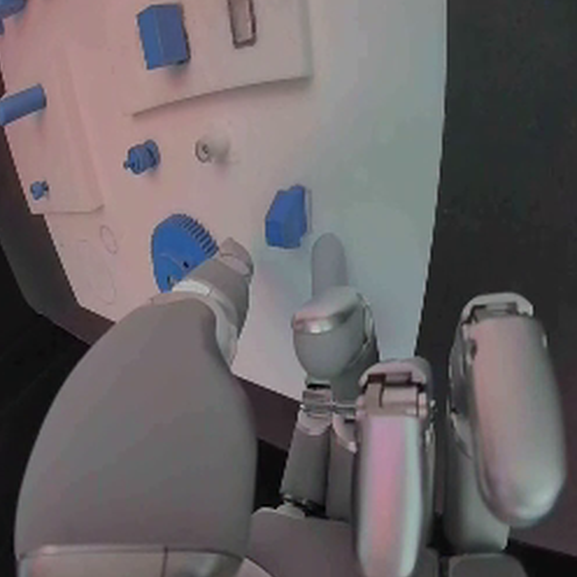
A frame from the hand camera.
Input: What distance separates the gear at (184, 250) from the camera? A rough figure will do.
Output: 179 mm.
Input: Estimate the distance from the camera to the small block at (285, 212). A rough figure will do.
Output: Roughly 133 mm from the viewpoint.
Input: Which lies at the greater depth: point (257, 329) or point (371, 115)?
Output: Point (257, 329), I'd say.
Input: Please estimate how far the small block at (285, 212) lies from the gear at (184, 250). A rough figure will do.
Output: Just about 75 mm.
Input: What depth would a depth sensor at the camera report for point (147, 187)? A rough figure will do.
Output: Estimated at 193 mm.
